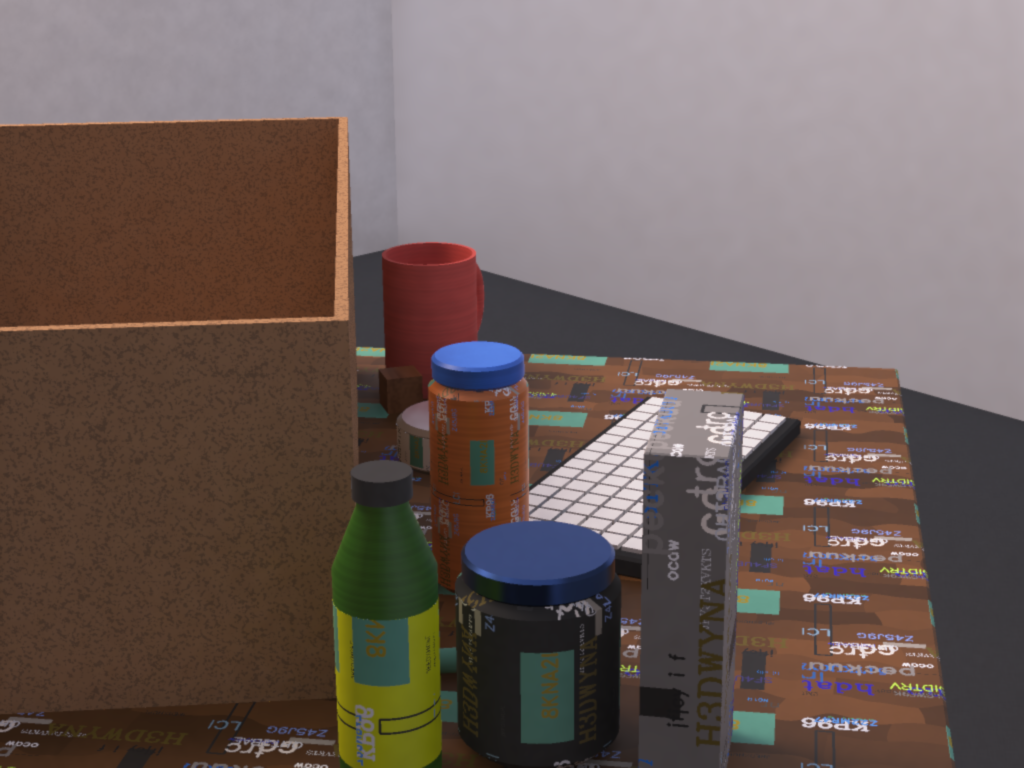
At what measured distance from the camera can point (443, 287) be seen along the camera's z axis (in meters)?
1.469

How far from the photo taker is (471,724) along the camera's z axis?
94.0 cm

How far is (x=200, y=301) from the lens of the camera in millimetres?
1541

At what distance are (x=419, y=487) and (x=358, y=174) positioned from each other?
13.972 feet

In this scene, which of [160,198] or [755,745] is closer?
[755,745]

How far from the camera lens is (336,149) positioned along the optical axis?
1510mm

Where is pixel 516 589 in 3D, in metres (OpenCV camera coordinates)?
(0.002, 0.103, 0.902)

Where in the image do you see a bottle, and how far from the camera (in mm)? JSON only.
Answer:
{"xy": [386, 628], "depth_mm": 879}

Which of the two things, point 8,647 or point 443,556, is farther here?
point 443,556

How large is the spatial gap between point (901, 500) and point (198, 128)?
0.647 m

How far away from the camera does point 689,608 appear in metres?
0.851

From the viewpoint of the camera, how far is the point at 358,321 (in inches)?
192.43

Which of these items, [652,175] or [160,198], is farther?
[652,175]

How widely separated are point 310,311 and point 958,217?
283.3cm

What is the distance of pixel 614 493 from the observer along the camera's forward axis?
1.253 m

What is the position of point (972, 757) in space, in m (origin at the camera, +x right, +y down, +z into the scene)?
(0.688, 0.558, 2.698)

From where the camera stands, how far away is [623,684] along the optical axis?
102.4 cm

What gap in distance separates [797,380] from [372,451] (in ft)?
1.265
